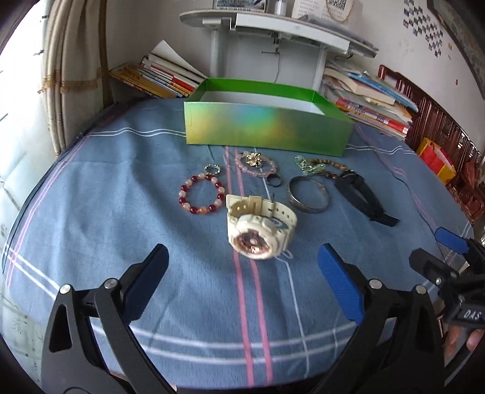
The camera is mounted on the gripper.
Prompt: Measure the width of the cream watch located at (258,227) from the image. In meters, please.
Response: 0.056 m

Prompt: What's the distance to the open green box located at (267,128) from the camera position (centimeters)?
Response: 26.7 cm

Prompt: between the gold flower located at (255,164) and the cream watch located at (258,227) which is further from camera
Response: the gold flower

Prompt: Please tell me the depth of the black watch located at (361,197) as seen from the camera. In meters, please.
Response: 0.232 m

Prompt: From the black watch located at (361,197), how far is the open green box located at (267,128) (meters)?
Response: 0.174 m

